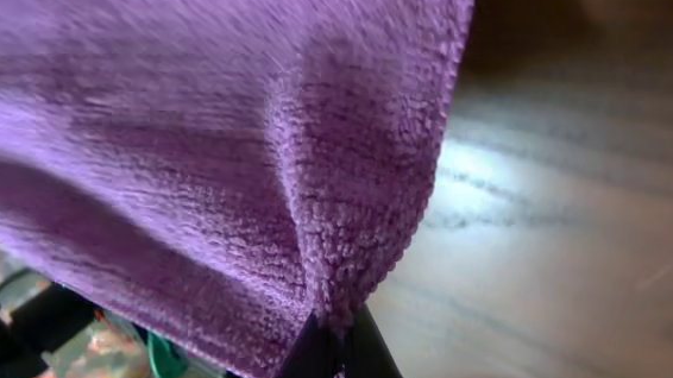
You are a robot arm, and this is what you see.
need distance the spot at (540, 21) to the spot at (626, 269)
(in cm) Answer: About 7.9 cm.
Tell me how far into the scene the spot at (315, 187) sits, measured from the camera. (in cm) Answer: About 10.9 cm.
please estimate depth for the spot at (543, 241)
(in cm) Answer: About 12.6 cm.
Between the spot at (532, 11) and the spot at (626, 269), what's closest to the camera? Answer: The spot at (532, 11).
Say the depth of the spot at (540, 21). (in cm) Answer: About 9.6 cm.
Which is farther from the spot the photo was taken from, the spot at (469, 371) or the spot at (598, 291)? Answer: The spot at (469, 371).
